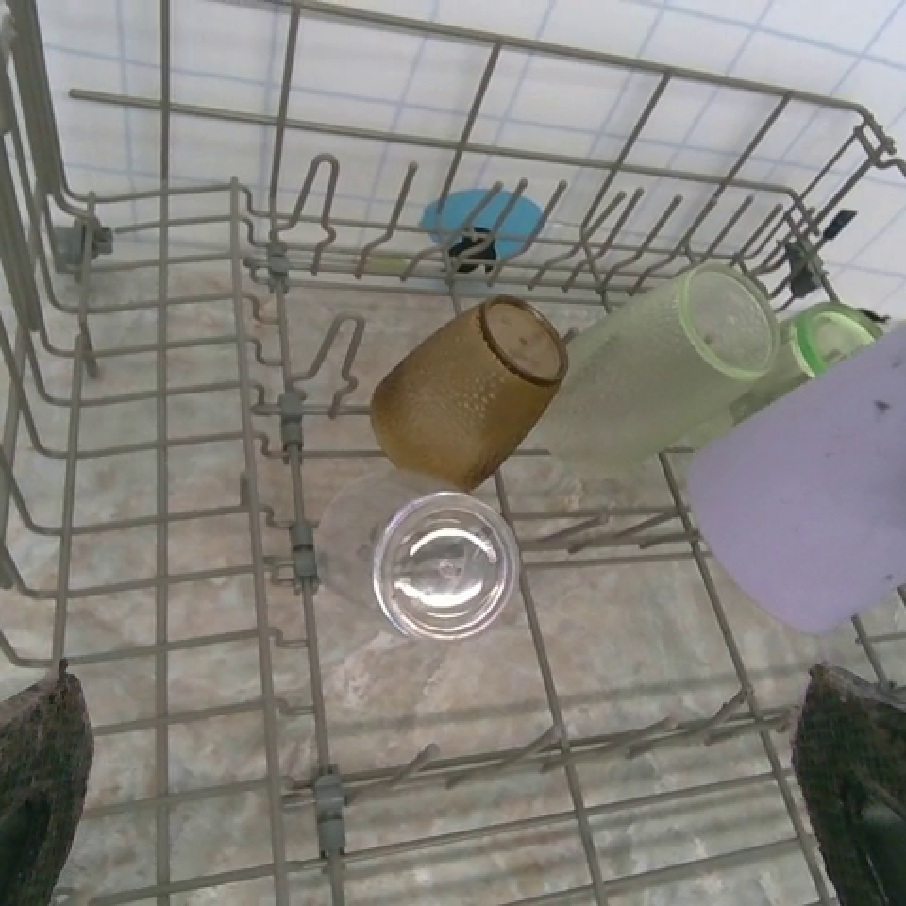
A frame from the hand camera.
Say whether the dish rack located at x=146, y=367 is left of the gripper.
yep
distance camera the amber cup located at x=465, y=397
0.32 m
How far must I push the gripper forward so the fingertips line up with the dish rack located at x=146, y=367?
0.32 m
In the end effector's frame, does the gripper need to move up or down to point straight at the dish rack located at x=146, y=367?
down
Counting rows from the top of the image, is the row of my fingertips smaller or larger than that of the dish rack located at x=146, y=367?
larger
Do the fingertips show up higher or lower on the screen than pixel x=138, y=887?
higher
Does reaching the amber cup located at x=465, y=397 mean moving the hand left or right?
right
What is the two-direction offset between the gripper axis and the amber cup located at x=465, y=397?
0.01 m right, 0.05 m down
